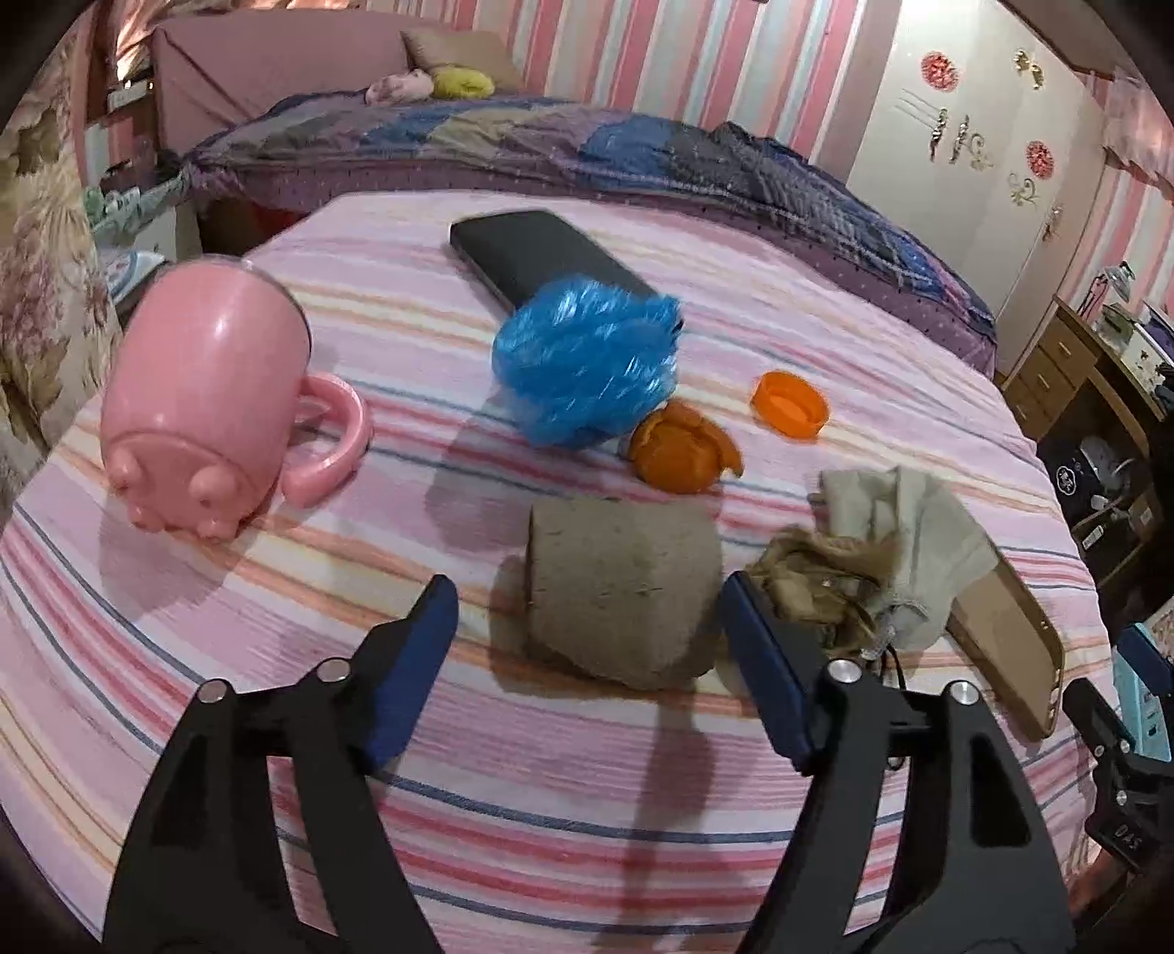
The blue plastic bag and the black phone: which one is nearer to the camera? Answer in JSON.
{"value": "blue plastic bag"}
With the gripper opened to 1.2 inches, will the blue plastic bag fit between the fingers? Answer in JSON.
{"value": false}
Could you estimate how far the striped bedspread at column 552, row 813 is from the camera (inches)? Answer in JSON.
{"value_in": 3}
